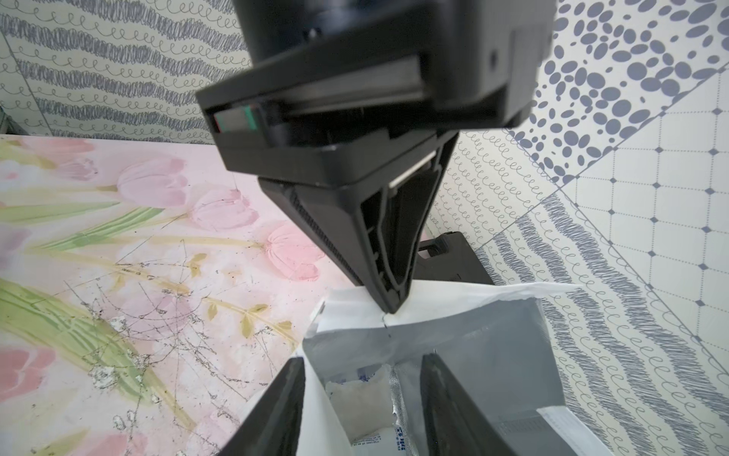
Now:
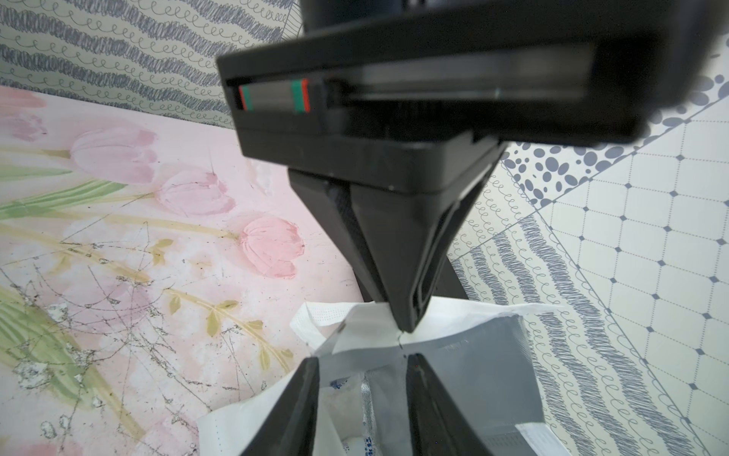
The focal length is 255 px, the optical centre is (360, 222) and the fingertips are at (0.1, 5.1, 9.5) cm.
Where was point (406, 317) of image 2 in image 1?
[381, 298]
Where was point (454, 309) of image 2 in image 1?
[443, 291]
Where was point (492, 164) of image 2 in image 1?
[437, 151]
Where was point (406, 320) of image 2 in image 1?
[383, 301]
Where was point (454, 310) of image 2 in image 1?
[443, 292]
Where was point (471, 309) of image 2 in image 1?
[463, 290]
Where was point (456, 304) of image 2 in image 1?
[444, 286]
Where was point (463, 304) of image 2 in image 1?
[452, 286]
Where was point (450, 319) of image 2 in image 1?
[441, 301]
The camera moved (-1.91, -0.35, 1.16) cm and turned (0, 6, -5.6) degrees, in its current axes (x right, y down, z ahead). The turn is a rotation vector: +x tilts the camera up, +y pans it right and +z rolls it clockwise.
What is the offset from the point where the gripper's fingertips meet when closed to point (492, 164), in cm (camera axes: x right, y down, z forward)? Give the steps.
In image 1: (437, 151)
Lens distortion: small
With the camera's turn undone = (437, 151) rotated by (0, -6, 5.6) degrees = (415, 159)
Shift in x = 415 - 492 = -77 px
Pixels from centre = 415 - 360 = 55 px
Depth = (focal length * move right - pixels from centre * move ahead) / shift = (255 * (-1.91) - 55 * 1.16) / (-77) = (-487.05 - 63.8) / (-77) = -550.85 / (-77) = 7.2 cm
Right of the camera = (x - centre x) * depth / focal length = (492 - 360) * 7.2 / 255 = 3.7 cm
Down from the camera = (y - centre y) * depth / focal length = (164 - 222) * 7.2 / 255 = -1.6 cm
From the fingertips = (right, down, depth) - fingertips = (3.7, -1.6, 7.2) - (0.1, 5.1, 9.5) = (3.6, -6.7, -2.3) cm
If I closed now, would that point be between the fingertips? no
